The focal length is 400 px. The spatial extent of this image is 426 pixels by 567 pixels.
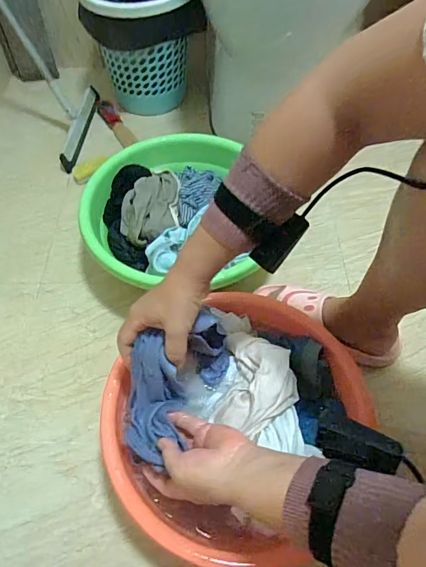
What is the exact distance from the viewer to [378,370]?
0.682 metres

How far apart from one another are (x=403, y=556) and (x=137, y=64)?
38.77 inches

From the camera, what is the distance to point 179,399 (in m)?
0.467

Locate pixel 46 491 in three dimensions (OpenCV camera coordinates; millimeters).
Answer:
(-241, 298, 557)

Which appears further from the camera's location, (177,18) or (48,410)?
(177,18)

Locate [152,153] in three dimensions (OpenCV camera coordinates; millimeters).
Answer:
(-123, -256, 776)

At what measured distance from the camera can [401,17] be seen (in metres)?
0.297

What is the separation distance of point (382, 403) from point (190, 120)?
0.807 meters

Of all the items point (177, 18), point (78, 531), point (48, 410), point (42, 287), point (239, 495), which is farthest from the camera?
point (177, 18)

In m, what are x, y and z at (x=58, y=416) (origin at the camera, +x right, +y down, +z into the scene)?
(-0.247, 0.211, 0.618)

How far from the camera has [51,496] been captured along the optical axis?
55.5 cm

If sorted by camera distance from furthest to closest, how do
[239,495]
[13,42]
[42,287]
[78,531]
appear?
[13,42], [42,287], [78,531], [239,495]

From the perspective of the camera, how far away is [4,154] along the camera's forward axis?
0.909 meters

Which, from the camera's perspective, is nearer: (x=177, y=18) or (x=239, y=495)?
(x=239, y=495)

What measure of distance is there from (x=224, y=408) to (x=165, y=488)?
123 mm

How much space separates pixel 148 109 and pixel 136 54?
0.142m

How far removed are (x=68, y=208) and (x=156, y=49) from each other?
0.401 metres

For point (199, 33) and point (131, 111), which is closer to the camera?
point (199, 33)

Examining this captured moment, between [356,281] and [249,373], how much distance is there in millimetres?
319

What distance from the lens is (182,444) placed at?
1.523 ft

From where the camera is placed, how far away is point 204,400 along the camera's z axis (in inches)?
21.91

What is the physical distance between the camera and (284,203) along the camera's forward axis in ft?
1.248

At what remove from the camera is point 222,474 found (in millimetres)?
366
